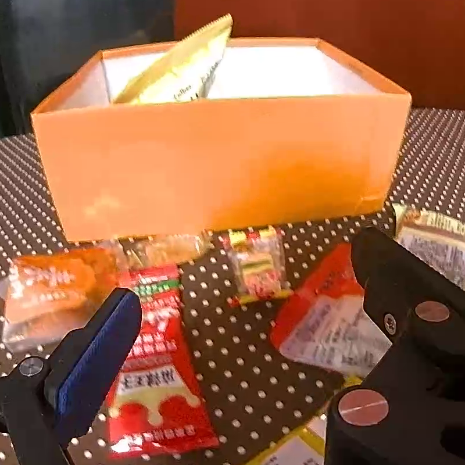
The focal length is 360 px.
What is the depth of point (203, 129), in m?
0.222
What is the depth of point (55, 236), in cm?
25.3
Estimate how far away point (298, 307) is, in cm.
20.7
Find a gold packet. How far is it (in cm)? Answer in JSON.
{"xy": [445, 252], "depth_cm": 22.9}
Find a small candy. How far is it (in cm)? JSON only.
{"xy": [257, 266], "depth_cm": 22.2}
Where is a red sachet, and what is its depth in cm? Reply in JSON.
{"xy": [155, 374], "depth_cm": 15.8}
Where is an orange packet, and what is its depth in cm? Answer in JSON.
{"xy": [51, 293], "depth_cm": 16.3}
